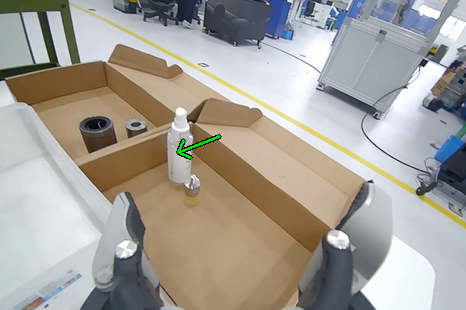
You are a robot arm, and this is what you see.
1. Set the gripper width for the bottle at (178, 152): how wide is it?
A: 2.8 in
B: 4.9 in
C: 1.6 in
C
